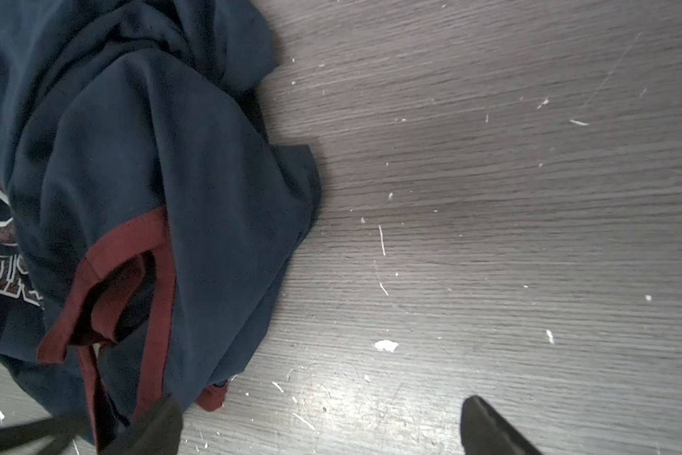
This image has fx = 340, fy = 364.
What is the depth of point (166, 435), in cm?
8.3
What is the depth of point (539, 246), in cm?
16.6
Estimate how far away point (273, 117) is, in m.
0.23
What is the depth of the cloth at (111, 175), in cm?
21.5
